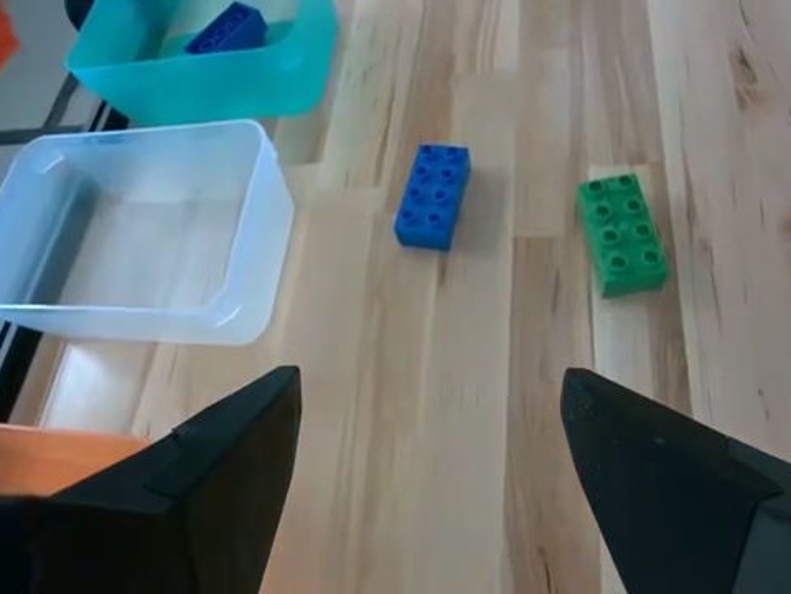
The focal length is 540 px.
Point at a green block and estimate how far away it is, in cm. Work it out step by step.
Location: (622, 233)
Edge pixels: (606, 178), (637, 291)
Size in pixels = √((637 − 606)² + (291 − 178)²) = 117 px
True size ≈ 6.5 cm
Depth = focal length × true size ÷ size in pixels = 540 × 6.5 ÷ 117 = 30.0 cm
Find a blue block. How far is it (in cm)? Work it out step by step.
Location: (427, 215)
Edge pixels: (406, 189), (461, 203)
Size in pixels = √((461 − 406)² + (203 − 189)²) = 57 px
True size ≈ 3.3 cm
Depth = focal length × true size ÷ size in pixels = 540 × 3.3 ÷ 57 = 31.3 cm
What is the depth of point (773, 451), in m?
0.238
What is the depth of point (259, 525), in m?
0.082
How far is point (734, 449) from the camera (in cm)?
7.2
